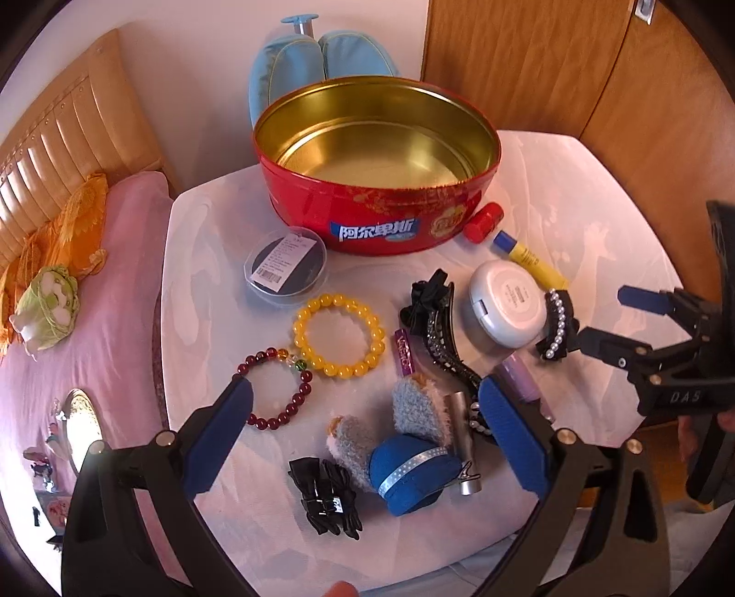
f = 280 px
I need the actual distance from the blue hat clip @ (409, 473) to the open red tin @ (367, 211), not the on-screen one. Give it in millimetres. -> Approximately 190 millimetres.
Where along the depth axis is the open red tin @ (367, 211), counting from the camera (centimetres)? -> About 21.6 centimetres from the camera.
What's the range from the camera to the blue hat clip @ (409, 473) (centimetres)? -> That's 14.7 centimetres.
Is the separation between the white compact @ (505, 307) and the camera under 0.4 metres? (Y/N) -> Y
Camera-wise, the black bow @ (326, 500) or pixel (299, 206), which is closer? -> The black bow @ (326, 500) sits closer.
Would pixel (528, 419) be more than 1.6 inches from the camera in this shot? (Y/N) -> Y
